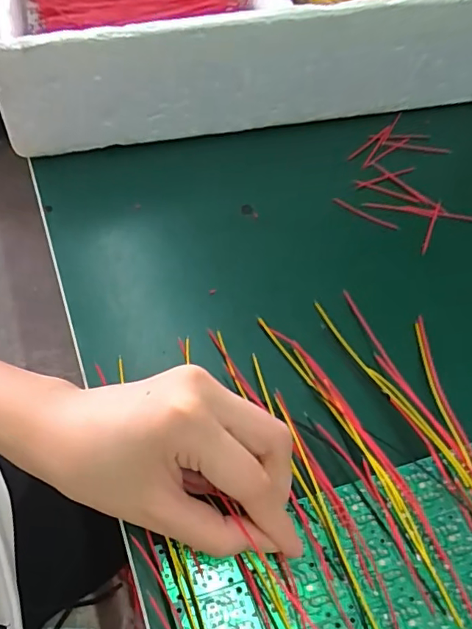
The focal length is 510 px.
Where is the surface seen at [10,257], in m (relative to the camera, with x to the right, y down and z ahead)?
(-0.591, -0.142, 1.269)

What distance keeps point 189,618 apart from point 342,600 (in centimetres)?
6.7

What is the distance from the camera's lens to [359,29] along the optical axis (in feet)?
1.167

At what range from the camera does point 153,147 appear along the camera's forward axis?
0.384 meters

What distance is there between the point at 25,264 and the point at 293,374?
1138mm

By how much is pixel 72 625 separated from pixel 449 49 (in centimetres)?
54.8

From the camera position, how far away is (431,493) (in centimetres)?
25.1

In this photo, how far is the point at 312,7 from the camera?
1.137 ft

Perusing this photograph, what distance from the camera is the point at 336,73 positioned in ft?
1.238

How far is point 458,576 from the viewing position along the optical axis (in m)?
0.231

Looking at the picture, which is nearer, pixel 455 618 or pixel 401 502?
pixel 455 618

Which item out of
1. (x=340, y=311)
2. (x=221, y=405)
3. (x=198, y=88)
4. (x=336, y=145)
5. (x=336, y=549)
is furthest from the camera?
(x=336, y=145)

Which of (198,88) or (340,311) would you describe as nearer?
(340,311)

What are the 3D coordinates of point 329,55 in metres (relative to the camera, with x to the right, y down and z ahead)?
(0.053, -0.159, 0.363)

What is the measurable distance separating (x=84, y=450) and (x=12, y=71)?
0.243 m

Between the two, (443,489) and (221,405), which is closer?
(221,405)

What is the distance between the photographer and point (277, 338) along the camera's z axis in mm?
302

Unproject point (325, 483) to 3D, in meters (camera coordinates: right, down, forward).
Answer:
(0.041, 0.084, 0.247)

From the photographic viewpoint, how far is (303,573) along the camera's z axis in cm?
22.3

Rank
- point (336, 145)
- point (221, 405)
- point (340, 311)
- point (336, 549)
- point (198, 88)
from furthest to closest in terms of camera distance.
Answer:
1. point (336, 145)
2. point (198, 88)
3. point (340, 311)
4. point (336, 549)
5. point (221, 405)

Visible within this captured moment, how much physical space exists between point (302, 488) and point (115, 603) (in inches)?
12.71

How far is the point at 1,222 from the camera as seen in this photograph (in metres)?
1.291
